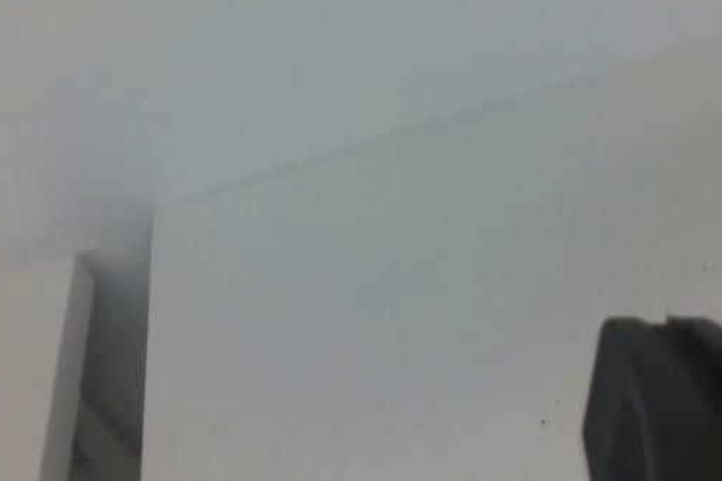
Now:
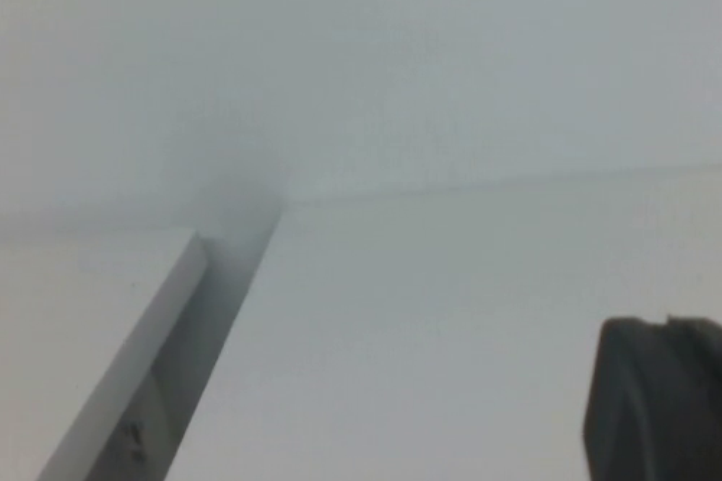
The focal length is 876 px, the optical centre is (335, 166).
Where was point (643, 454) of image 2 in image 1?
on the gripper
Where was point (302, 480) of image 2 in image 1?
out of view
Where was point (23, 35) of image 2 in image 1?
out of view
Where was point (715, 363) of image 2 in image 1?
on the gripper
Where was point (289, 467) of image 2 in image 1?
out of view
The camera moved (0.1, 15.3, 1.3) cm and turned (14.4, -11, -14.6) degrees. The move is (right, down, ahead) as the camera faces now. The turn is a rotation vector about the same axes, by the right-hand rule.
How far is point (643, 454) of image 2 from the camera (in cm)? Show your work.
Same point in image 1: it moves with the camera, so can't triangulate
Estimated depth ≈ 9.4 cm
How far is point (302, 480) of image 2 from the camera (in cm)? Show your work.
Same point in image 1: out of view, so can't triangulate
Estimated depth ≈ 38.9 cm
